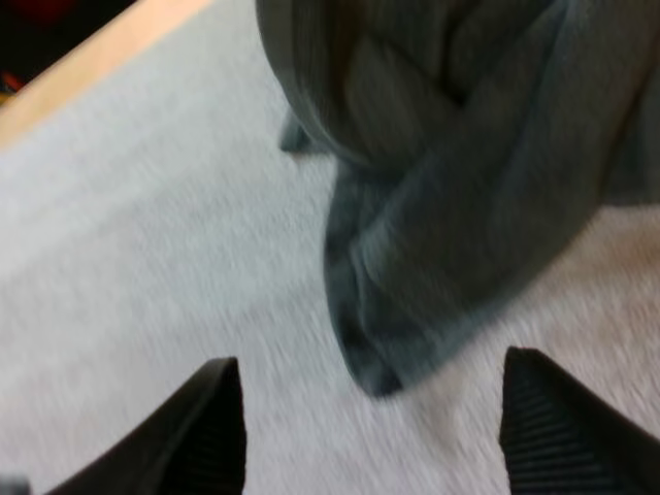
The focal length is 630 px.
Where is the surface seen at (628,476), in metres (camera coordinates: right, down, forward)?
(0.035, 0.026, 0.076)

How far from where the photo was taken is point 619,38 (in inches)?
9.42

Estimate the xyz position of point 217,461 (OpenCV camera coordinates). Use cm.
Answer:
(-2.0, 3.4, 10.5)

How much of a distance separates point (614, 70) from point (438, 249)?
97 mm

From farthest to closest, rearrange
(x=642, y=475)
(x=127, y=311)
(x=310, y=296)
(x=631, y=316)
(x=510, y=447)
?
(x=127, y=311) → (x=310, y=296) → (x=631, y=316) → (x=510, y=447) → (x=642, y=475)

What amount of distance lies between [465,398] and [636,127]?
138 mm

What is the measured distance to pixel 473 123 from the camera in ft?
0.858

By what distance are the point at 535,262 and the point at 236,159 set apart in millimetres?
228

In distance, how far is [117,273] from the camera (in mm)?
468

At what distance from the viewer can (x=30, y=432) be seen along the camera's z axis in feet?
1.575

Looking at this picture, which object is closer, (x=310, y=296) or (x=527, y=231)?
(x=527, y=231)

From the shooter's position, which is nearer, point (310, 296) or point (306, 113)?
point (306, 113)

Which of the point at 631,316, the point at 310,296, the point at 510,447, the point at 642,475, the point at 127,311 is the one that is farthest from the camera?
the point at 127,311

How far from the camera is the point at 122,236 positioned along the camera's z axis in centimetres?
47.5

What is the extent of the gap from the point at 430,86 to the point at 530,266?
0.089 m

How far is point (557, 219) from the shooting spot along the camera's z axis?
26.3cm

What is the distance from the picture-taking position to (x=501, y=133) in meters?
0.259

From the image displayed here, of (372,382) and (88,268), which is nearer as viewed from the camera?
(372,382)

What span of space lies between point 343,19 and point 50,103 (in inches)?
15.32

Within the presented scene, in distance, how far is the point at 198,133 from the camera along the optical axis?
0.453 meters

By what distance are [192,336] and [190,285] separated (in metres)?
0.036

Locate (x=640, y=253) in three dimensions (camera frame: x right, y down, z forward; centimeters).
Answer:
(12.6, -0.2, 26.4)

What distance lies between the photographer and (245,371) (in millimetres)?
375
